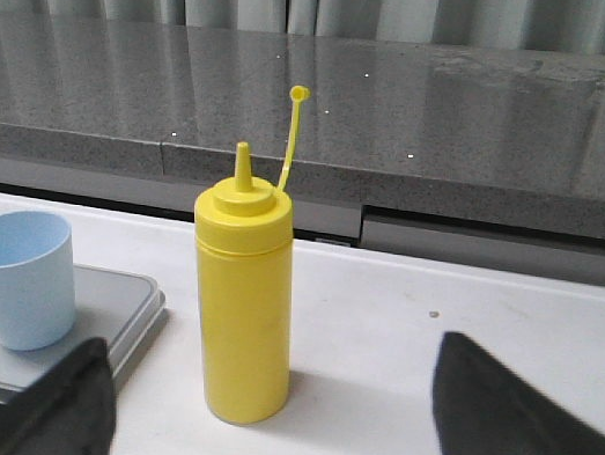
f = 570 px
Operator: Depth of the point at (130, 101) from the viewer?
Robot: 729 mm
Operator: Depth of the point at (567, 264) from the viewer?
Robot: 583 mm
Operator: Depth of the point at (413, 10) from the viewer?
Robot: 1090 mm
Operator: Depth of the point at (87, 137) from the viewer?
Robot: 627 mm
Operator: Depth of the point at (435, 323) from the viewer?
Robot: 514 mm
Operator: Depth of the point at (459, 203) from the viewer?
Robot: 559 mm
